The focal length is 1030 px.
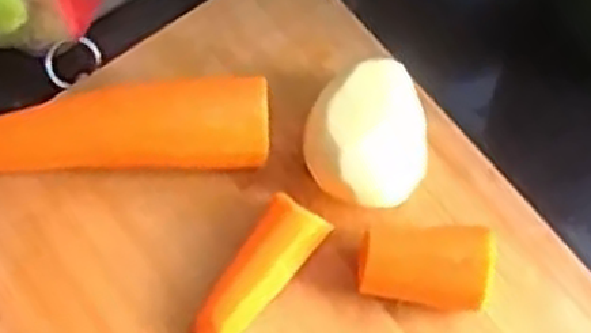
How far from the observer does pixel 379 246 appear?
1.553ft

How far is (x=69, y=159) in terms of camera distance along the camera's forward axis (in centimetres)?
49.5

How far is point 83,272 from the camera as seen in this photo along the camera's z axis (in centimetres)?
50.1

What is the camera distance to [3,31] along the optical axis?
520mm

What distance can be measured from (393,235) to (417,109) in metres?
0.067

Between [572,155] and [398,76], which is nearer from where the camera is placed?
[398,76]

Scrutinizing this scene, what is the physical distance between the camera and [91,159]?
491 millimetres

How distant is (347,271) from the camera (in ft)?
1.619

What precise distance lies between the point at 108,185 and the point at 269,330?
10.7 cm

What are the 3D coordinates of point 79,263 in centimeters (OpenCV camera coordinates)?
(-10.6, 4.7, 50.1)

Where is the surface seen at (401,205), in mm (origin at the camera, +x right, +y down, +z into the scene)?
(52, 19, 510)

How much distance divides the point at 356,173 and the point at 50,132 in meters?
0.147

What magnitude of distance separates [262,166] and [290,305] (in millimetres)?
71

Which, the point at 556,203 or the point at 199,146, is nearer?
the point at 199,146

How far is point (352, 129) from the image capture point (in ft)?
1.582

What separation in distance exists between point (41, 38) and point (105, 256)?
0.117 metres

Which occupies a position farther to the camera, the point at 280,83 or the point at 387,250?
the point at 280,83

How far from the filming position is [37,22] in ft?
1.700

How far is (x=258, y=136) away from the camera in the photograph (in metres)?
0.489

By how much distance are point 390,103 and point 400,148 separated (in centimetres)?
2.2

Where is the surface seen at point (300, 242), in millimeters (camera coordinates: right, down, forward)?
(2, 35, 479)
